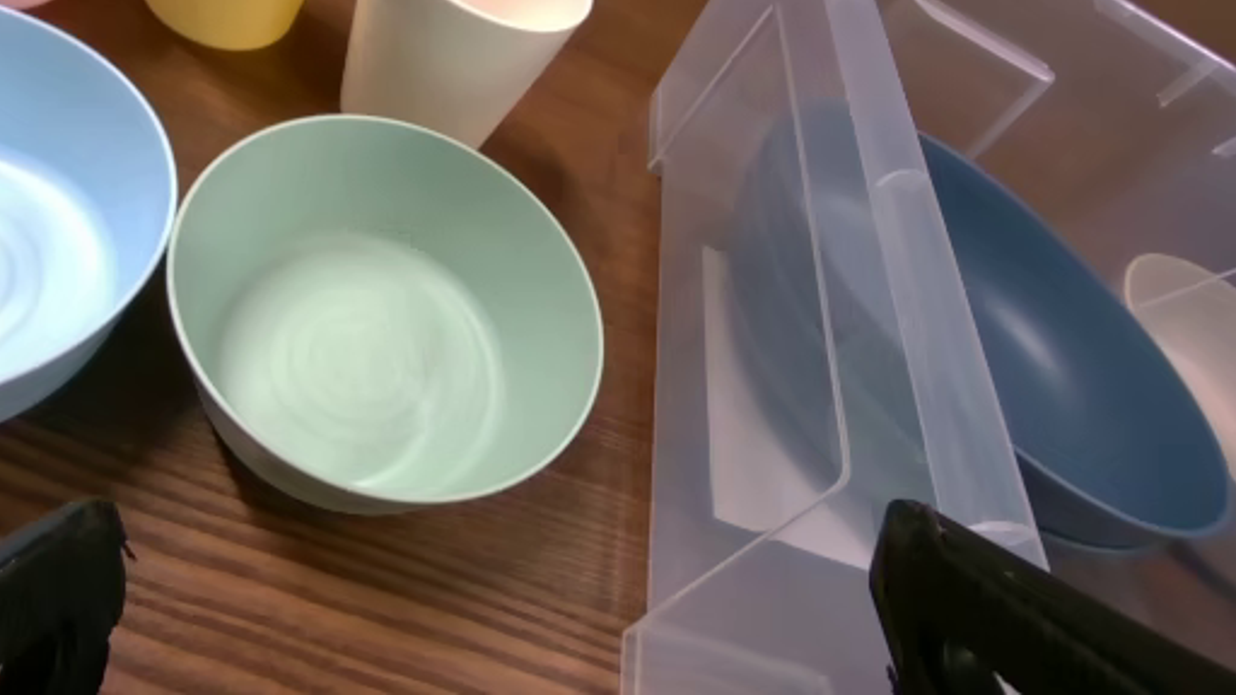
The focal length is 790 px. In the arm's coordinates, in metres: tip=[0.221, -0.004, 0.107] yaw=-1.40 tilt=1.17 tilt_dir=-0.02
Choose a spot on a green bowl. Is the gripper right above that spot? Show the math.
Green bowl: pixel (387, 305)
Going straight down, the gripper lands: below the image
Error right in the image: about 0.011 m
Error up in the image: about 0.114 m
Image right, in the arm's axes = (cos(yaw), sin(yaw)) = (cos(-1.40), sin(-1.40)) = (0.170, -0.985)
Image up, in the arm's axes = (-sin(yaw), cos(yaw)) = (0.985, 0.170)
Move = error right * image right + error up * image up = 0.011 * (0.170, -0.985) + 0.114 * (0.985, 0.170) = (0.114, 0.009) m
Target = tip + move = (0.221, -0.004) + (0.114, 0.009) = (0.335, 0.005) m
Length of the move = sqrt(0.114^2 + 0.009^2) = 0.114 m
Lined up (within 0.02 m)? 0.114 >= 0.02, so no
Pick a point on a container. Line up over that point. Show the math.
Container: pixel (1121, 160)
Going straight down, the gripper lands: below the image
Error right in the image: about 0.362 m
Error up in the image: about 0.256 m
Image right, in the arm's axes = (cos(yaw), sin(yaw)) = (cos(-1.40), sin(-1.40)) = (0.170, -0.985)
Image up, in the arm's axes = (-sin(yaw), cos(yaw)) = (0.985, 0.170)
Move = error right * image right + error up * image up = 0.362 * (0.170, -0.985) + 0.256 * (0.985, 0.170) = (0.314, -0.313) m
Target = tip + move = (0.221, -0.004) + (0.314, -0.313) = (0.535, -0.317) m
Length of the move = sqrt(0.314^2 + (-0.313)^2) = 0.443 m
Already lined up (within 0.02 m)? 0.443 >= 0.02, so no
